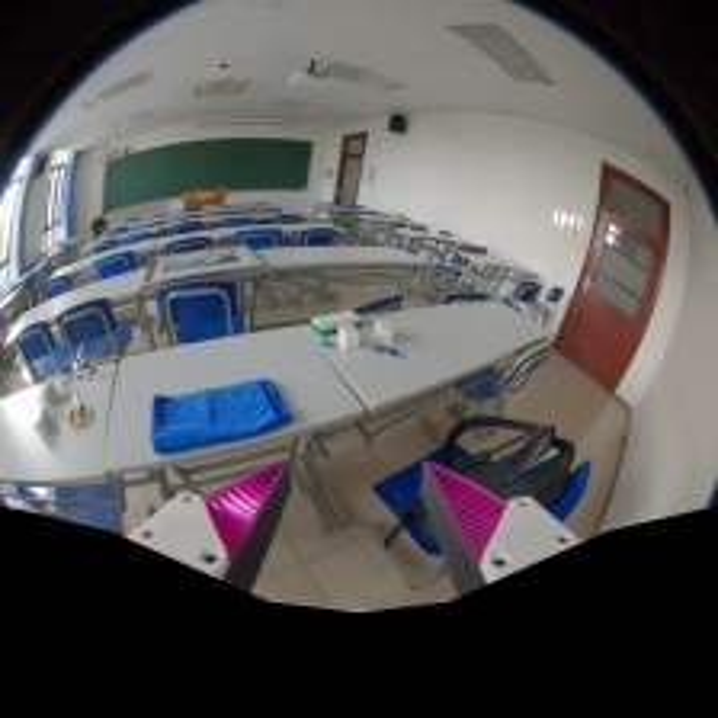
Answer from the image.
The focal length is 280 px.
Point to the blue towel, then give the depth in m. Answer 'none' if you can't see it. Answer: (219, 415), 0.515 metres
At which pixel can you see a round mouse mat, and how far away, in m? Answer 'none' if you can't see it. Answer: none
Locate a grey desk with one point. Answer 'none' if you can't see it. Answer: (161, 443)
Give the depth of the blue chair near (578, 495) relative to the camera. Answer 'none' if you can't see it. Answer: I'd say 0.460 metres.
